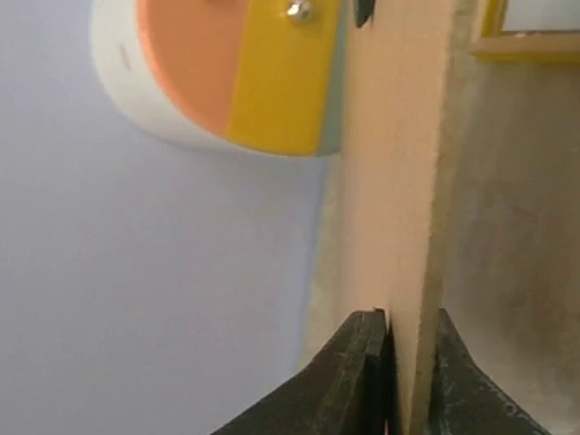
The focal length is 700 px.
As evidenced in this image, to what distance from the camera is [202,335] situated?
29.36 inches

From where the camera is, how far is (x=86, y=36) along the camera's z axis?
2.209 ft

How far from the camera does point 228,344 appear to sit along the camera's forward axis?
0.760 metres

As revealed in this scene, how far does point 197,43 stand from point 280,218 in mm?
268

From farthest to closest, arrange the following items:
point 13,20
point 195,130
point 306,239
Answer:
1. point 306,239
2. point 13,20
3. point 195,130

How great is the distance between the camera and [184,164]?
0.721 metres

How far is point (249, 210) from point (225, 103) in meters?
0.213

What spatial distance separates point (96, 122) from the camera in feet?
2.244

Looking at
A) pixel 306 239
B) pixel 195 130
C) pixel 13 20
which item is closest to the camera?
pixel 195 130

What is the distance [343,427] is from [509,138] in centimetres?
48.1

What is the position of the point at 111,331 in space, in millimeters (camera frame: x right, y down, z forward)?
(-162, 108, 708)

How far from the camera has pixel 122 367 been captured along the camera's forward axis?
71.5cm

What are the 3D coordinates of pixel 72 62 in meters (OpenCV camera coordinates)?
(-0.187, -0.138, 0.671)

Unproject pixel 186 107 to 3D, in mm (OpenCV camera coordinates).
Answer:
(-73, -82, 548)

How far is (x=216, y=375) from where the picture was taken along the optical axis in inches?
29.81

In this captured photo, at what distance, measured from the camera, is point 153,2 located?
0.529 metres

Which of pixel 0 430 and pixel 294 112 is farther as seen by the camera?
pixel 0 430

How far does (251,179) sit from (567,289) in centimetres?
37.8

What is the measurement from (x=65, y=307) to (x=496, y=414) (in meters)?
0.644

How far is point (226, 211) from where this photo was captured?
0.744m

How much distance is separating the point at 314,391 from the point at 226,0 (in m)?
0.490

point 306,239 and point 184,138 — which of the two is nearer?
point 184,138
